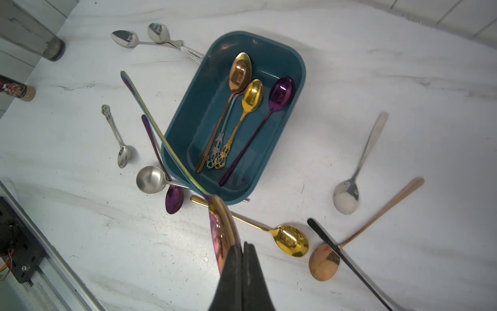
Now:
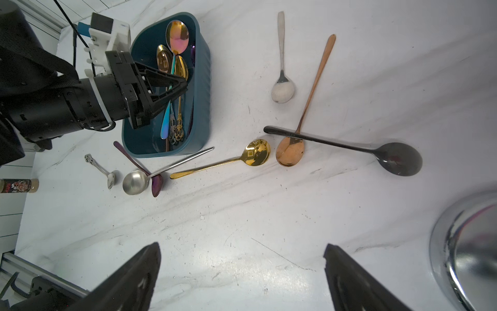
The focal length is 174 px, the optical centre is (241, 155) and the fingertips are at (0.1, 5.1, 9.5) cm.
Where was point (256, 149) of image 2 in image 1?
[296, 243]
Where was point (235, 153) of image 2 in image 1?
[267, 222]
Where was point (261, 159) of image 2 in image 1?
[295, 254]
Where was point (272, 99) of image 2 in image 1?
[332, 199]
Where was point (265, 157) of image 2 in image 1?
[299, 255]
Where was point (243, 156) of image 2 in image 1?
[277, 235]
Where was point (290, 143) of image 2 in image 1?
[327, 257]
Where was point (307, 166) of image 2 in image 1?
[330, 283]
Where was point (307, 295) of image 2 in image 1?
out of view
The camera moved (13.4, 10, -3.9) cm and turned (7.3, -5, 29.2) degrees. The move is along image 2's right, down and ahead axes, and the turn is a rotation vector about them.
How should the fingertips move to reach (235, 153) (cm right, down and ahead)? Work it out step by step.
Same point in image 1: (267, 222)
Lens distortion: small
Corrected for the turn = (267, 222) rotated by (-7.3, 5, -29.2) degrees = (322, 223)
Shift in x = 322 - 235 = 87 px
Pixels from centre = 322 - 241 = 81 px
Depth = (focal length · move right - pixels from centre · move ahead) / shift = (174 · 13.4 - 81 · (-3.9)) / 87 = (2331.6 - (-315.9)) / 87 = 2647.5 / 87 = 30.4 cm
Right of the camera = (x - centre x) · depth / focal length = (235 - 241) · 30.4 / 174 = -1.0 cm
Down from the camera = (y - centre y) · depth / focal length = (153 - 155) · 30.4 / 174 = -0.3 cm
Offset = (right, down, depth) - fingertips = (-1.0, -0.3, 30.4) - (0.1, 5.1, 9.5) = (-1.1, -5.4, 20.9) cm
Is that point where the fingertips would close? no
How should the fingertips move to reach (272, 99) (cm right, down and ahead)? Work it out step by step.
Same point in image 1: (332, 199)
Lens distortion: small
Corrected for the turn = (332, 199) rotated by (-7.3, 5, -29.2) degrees = (371, 167)
Shift in x = 371 - 272 = 99 px
Pixels from centre = 371 - 241 = 130 px
Depth = (focal length · move right - pixels from centre · move ahead) / shift = (174 · 13.4 - 130 · (-3.9)) / 99 = (2331.6 - (-507)) / 99 = 2838.6 / 99 = 28.7 cm
Right of the camera ≈ 5.2 cm
Down from the camera ≈ -8.6 cm
Offset = (right, down, depth) - fingertips = (5.2, -8.6, 28.7) - (0.1, 5.1, 9.5) = (5.1, -13.7, 19.2) cm
Is that point where the fingertips would close? no
